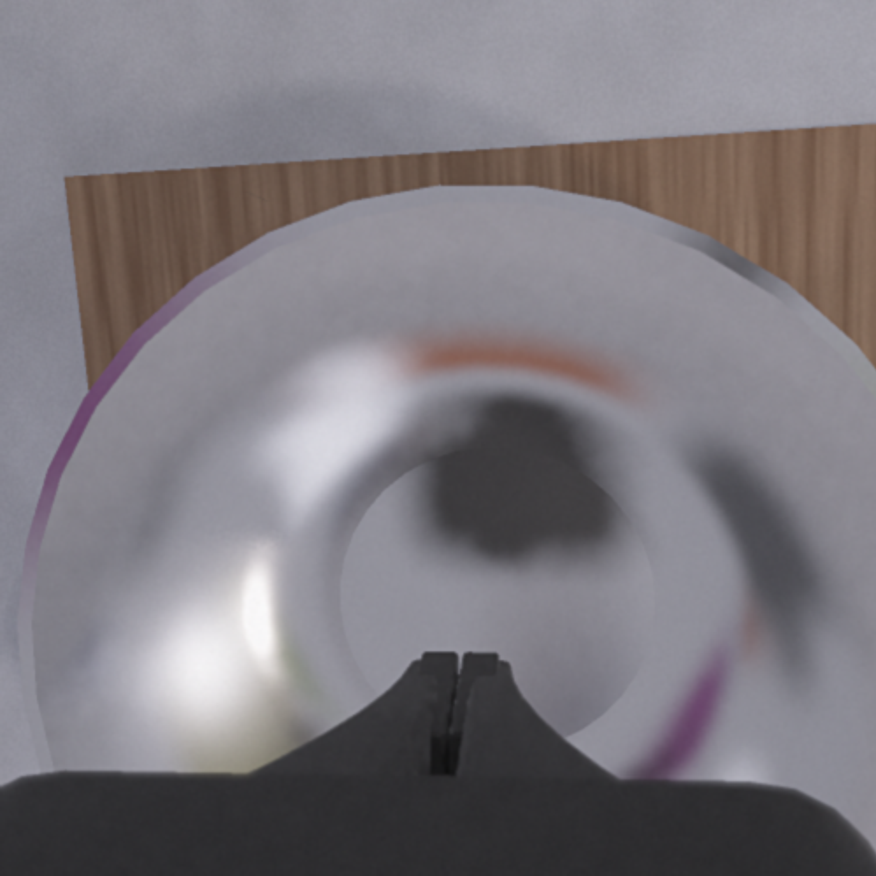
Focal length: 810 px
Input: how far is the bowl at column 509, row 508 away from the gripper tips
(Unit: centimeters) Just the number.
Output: 5.8
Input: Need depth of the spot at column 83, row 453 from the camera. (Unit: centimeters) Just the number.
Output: 15.8
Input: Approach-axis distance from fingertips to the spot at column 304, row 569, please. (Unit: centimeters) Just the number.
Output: 5.4
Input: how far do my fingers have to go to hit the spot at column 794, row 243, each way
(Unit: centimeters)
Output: 7.4 right, 8.6 up and 5.4 forward
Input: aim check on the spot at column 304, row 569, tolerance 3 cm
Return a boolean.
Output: False
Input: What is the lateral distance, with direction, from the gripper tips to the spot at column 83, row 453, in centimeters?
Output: 7.5 left
